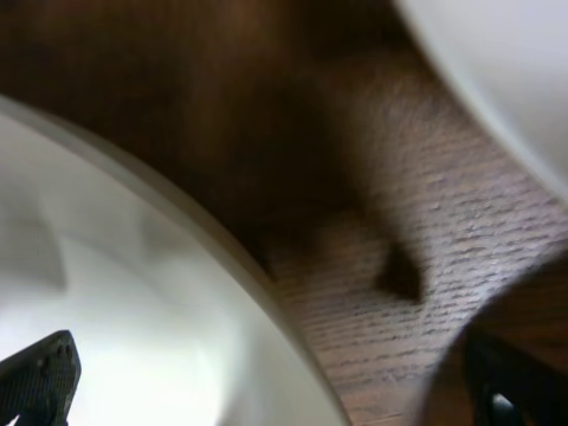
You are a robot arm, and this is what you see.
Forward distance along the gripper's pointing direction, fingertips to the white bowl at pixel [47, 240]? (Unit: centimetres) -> Still 2.6 centimetres.
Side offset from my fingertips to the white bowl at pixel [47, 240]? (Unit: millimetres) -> 62 millimetres left.
